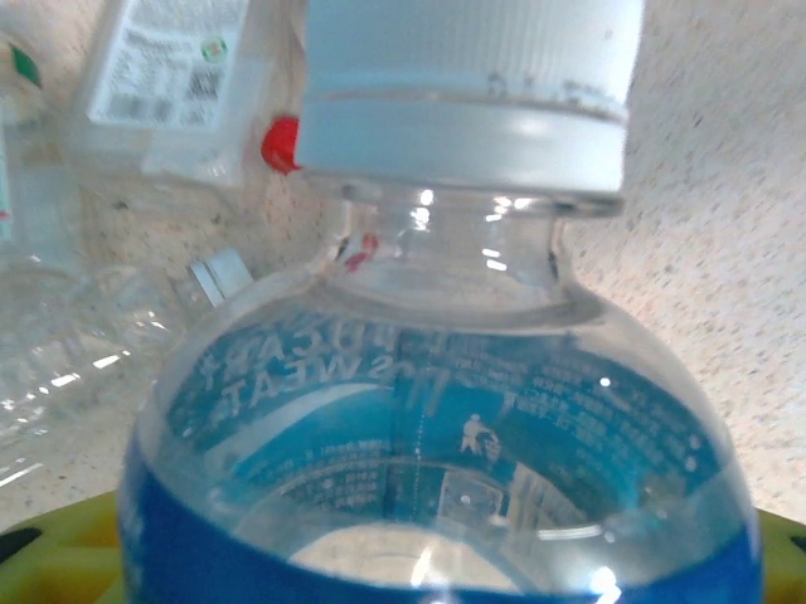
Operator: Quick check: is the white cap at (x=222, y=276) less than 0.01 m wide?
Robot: No.
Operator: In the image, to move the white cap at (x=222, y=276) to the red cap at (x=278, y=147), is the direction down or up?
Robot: Up.
